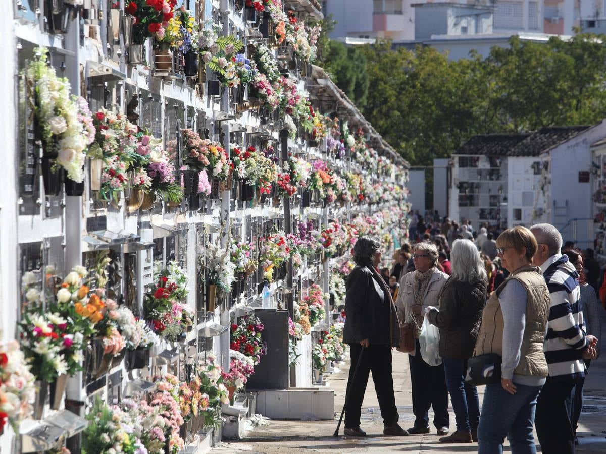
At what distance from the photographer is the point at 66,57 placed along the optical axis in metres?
10.3

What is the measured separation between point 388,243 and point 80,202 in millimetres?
43999

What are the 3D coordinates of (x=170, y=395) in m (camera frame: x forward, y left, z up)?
(13.60, 0.88, -1.13)

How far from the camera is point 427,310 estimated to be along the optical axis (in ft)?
56.3

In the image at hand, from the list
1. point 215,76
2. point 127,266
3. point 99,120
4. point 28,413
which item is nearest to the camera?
point 28,413

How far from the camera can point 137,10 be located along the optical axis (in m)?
12.6

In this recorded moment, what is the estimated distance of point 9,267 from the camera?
29.1 ft

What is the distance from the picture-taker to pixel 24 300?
9165mm

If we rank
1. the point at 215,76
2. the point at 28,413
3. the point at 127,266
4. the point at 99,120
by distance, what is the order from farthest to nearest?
the point at 215,76
the point at 127,266
the point at 99,120
the point at 28,413

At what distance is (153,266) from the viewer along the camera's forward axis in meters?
13.9

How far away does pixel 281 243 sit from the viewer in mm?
23862

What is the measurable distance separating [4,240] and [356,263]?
11.2 metres

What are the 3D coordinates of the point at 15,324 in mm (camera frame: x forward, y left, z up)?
(8930, 1264, -430)

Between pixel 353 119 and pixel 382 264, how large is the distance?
8.42m

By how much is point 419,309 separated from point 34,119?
10.1 metres

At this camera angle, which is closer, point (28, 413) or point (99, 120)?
point (28, 413)

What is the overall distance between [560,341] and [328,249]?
18.8 metres

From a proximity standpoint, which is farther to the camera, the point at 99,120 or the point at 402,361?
the point at 402,361

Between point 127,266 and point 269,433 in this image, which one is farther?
point 269,433

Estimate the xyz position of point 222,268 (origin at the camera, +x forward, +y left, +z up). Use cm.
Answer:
(1761, 69, -36)

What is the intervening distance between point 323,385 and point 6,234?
20245mm

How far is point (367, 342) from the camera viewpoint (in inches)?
739

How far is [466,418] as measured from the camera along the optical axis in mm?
17881
